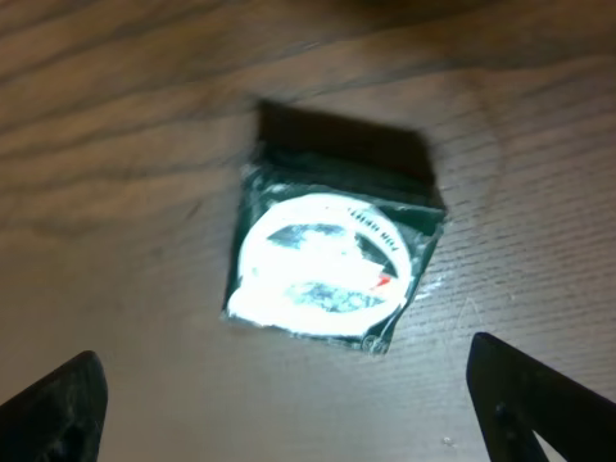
**Question:** Tell me the distance between the camera and the spot at <357, 116>.
**Answer:** 5.4 inches.

**Question:** Verify: the spot at <573, 410> has smaller depth from the camera than the spot at <35, 200>.
**Answer:** Yep.

**Question:** Range to the spot at <217, 96>?
**Answer:** 5.4 inches.

**Question:** how far is it the spot at <461, 381> to the spot at <217, 96>
**Answer:** 6.1 inches.

